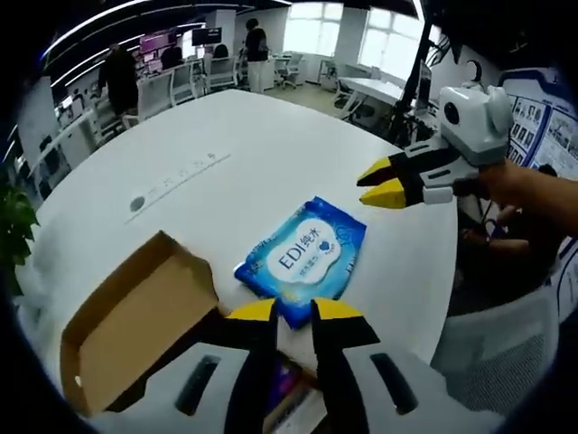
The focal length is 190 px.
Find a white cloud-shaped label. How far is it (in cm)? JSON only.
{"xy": [303, 258], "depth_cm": 23.8}
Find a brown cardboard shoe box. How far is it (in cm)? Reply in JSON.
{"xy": [157, 279], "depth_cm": 19.2}
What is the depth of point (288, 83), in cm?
371.4
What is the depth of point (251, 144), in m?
0.46
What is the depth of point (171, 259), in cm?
22.4
